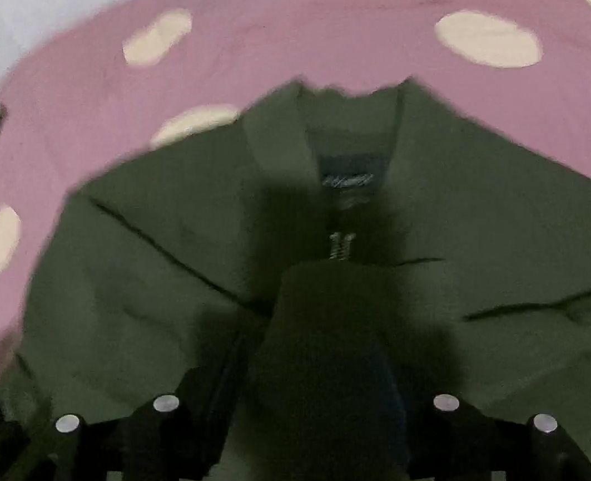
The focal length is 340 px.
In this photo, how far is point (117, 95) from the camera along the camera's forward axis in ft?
1.192

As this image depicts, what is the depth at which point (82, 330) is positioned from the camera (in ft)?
0.711

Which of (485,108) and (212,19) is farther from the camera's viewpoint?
(212,19)

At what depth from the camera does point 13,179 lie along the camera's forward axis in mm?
379

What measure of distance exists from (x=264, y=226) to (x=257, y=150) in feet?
0.204

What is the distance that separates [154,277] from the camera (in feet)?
0.718

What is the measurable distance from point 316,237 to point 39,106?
59.5 cm

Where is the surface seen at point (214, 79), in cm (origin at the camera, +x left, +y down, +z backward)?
(8.2, -16.6, -31.9)

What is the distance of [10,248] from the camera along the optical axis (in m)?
0.310

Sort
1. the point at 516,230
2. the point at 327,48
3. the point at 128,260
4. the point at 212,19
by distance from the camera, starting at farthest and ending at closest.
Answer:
1. the point at 212,19
2. the point at 327,48
3. the point at 128,260
4. the point at 516,230

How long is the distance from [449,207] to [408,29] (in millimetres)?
217

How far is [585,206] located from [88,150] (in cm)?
46.5

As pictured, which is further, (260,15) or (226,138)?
(260,15)

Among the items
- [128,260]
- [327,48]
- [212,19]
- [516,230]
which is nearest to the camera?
[516,230]

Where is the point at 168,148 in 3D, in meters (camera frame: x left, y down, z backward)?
(0.108, -0.079, -0.272)

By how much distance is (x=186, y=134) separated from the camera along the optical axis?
0.959ft

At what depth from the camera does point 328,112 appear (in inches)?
9.39

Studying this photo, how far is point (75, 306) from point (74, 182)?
163 millimetres

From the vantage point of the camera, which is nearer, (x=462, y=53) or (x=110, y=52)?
(x=462, y=53)

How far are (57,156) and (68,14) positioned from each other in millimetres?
689

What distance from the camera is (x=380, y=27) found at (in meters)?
0.295

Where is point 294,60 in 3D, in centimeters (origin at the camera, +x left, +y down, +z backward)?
(0.1, -17.5, -30.1)

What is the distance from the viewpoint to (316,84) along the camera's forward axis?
0.280 m
